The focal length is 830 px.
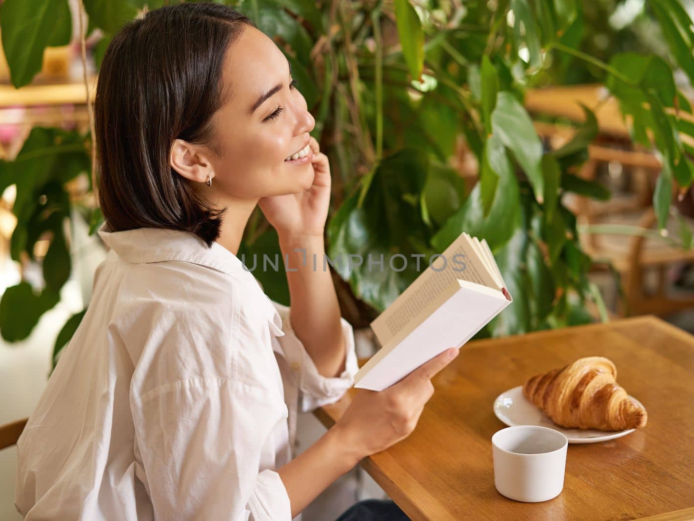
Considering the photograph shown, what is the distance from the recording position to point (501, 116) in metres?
1.45

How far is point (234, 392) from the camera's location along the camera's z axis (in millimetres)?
928

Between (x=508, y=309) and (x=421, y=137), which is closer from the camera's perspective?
(x=508, y=309)

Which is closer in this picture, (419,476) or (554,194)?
(419,476)

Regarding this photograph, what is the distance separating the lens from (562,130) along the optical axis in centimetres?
366

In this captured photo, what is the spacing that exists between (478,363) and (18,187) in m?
1.01

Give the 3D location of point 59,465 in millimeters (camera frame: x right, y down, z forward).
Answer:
(-350, 250, 1011)

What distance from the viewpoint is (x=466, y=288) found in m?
0.94

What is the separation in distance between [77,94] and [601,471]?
13.3ft

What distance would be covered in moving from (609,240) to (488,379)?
210 centimetres

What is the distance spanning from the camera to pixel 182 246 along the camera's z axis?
40.4 inches

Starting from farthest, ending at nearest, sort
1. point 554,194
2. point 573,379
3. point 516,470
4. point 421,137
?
point 421,137
point 554,194
point 573,379
point 516,470

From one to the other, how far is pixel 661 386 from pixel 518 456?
16.0 inches

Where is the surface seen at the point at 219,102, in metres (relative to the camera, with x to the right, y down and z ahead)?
(-0.16, -0.19, 1.02)

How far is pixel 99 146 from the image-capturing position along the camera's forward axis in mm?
1061

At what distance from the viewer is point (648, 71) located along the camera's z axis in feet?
5.19

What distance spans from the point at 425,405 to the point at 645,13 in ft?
9.68

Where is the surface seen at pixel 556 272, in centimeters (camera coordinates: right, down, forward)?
(43, 3, 170)

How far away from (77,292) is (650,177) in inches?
114

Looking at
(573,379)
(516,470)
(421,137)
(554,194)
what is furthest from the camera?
(421,137)

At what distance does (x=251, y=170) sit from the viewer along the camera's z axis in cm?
107

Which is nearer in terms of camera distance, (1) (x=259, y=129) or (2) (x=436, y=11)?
(1) (x=259, y=129)

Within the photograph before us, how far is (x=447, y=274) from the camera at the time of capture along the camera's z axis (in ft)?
3.63
